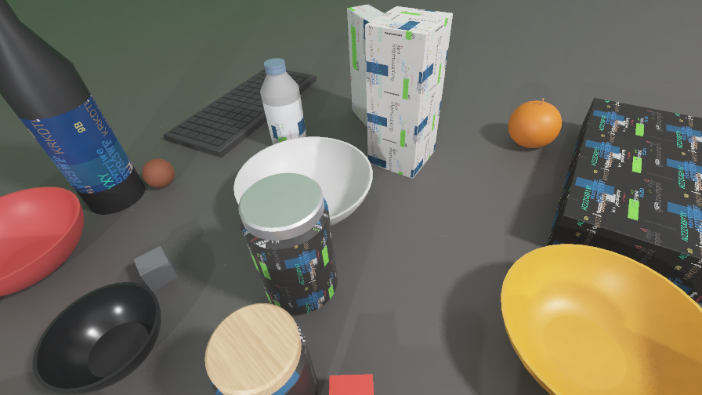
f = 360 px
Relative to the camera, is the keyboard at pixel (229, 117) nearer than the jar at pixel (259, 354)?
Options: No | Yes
No
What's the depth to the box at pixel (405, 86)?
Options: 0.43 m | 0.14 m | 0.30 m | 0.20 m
0.43 m
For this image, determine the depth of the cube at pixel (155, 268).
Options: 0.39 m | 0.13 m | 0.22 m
0.39 m
